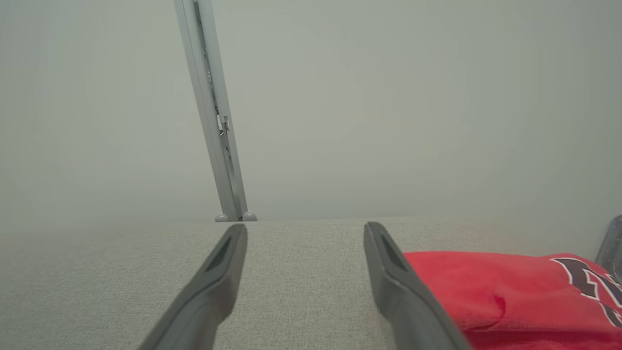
depth to the point at (351, 77):
66.1 centimetres.
depth to the point at (609, 313):
20.0 centimetres.
depth to the point at (144, 304):
30.1 centimetres.
depth to the point at (60, 139):
75.6 centimetres.
depth to the point at (385, 95):
66.5 centimetres.
